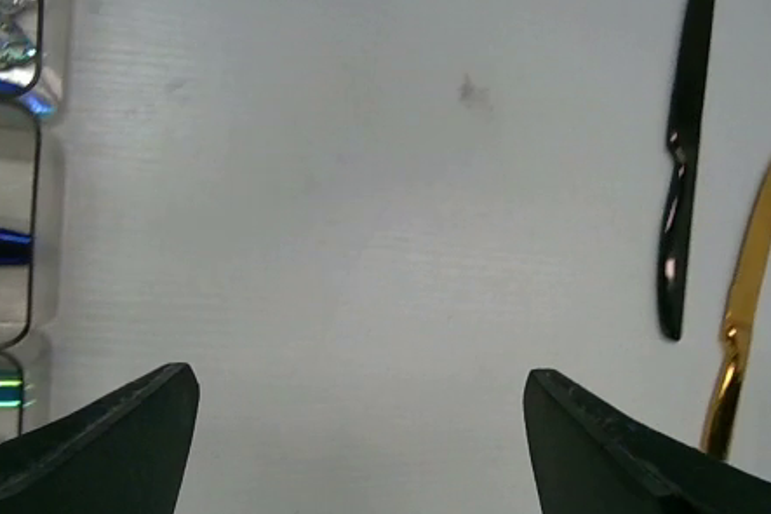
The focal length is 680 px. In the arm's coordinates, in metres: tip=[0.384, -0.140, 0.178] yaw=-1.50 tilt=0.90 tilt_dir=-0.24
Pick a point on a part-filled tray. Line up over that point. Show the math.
Part-filled tray: pixel (40, 206)
Where the gripper would land: (242, 330)
Error right in the image: about -0.078 m
Error up in the image: about 0.051 m
Image right, in the arm's axes = (cos(yaw), sin(yaw)) = (cos(-1.50), sin(-1.50)) = (0.071, -0.997)
Image up, in the arm's axes = (-sin(yaw), cos(yaw)) = (0.997, 0.071)
Move = error right * image right + error up * image up = -0.078 * (0.071, -0.997) + 0.051 * (0.997, 0.071) = (0.045, 0.081) m
New position = tip + move = (0.384, -0.140) + (0.045, 0.081) = (0.429, -0.059) m
Distance to move = sqrt(0.045^2 + 0.081^2) = 0.093 m
Lined up before moving (within 0.02 m)? 0.093 >= 0.02, so no
